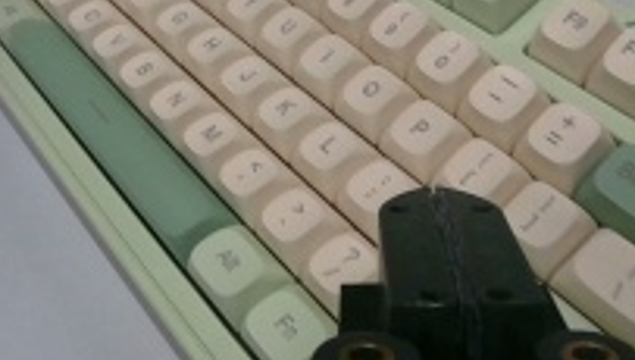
Relative to the spot at (251, 292), the spot at (107, 89) is further back by 5.4 centimeters.
Relative to the keyboard located at (339, 92), the spot at (39, 183) is further back by 4.9 centimeters.
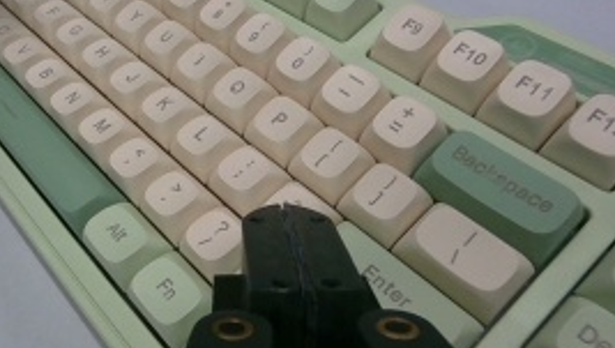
Relative to the spot at (533, 291), the spot at (344, 56) is further back by 4.4 centimeters.
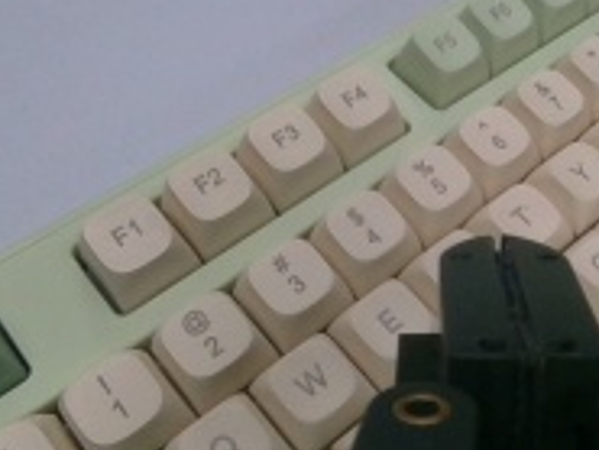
Relative to the spot at (173, 228), the spot at (254, 46) is further back by 8.6 centimeters.
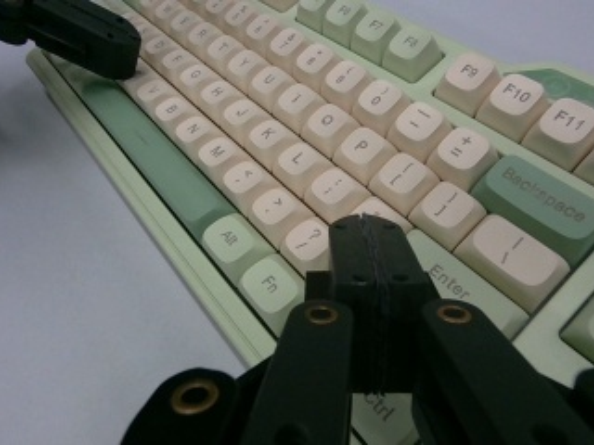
Relative to the keyboard located at (526, 190), the spot at (140, 381) is further back by 3.5 centimeters.
